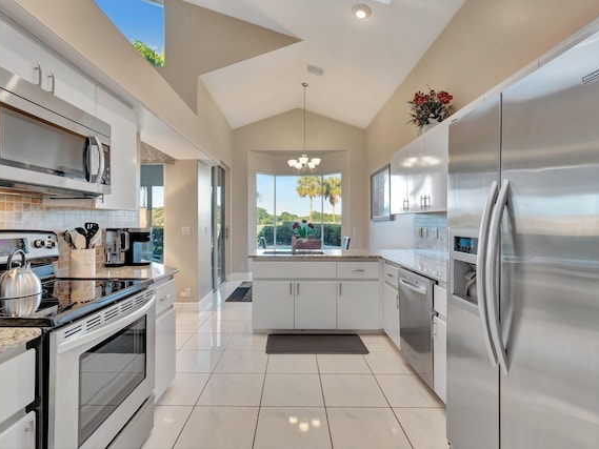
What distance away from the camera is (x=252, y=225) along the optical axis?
24.3 ft

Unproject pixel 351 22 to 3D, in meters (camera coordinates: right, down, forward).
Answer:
(0.55, -2.17, 3.65)

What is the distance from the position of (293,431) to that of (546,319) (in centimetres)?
160

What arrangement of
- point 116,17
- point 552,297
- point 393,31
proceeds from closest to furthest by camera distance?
point 552,297 < point 116,17 < point 393,31

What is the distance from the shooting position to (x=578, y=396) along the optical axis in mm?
972

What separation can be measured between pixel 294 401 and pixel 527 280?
1829 millimetres

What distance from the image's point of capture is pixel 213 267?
5.97m

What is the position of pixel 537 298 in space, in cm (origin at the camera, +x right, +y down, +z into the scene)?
(78, 24, 112)

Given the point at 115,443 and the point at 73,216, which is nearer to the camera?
the point at 115,443

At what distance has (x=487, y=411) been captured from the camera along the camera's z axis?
1402 millimetres

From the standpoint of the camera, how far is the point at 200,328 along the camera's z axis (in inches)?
159

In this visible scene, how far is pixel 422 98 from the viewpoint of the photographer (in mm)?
3230

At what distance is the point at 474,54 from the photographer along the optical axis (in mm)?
2853

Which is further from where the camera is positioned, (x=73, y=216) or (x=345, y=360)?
(x=345, y=360)

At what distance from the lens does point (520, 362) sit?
47.5 inches

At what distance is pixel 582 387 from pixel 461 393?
0.74 m

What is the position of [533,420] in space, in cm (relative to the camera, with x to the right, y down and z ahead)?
(78, 66, 115)

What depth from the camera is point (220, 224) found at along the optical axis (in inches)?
264

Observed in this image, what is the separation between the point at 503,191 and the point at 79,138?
6.62 ft

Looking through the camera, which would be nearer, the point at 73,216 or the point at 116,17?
the point at 73,216

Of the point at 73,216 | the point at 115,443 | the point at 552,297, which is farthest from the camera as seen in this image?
the point at 73,216

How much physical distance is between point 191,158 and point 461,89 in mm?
3492

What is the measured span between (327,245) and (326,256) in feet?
14.9
